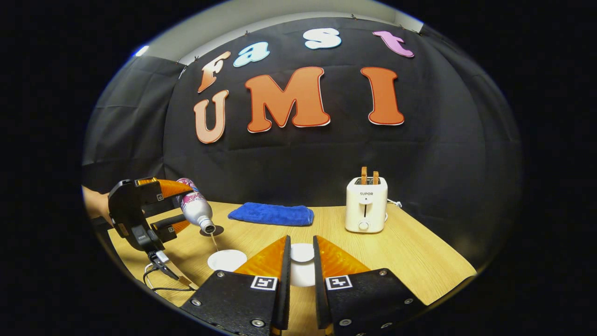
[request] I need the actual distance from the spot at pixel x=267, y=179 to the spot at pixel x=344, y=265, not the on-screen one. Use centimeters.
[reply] 59.2cm
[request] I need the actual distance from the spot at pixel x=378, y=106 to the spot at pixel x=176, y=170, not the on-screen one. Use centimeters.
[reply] 124.8cm
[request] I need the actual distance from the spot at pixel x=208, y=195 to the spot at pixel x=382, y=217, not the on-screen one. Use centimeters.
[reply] 87.8cm
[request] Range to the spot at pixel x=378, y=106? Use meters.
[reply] 0.446m
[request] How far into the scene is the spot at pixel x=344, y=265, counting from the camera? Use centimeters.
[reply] 8.4cm
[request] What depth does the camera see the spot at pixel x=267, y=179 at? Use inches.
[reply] 25.6in
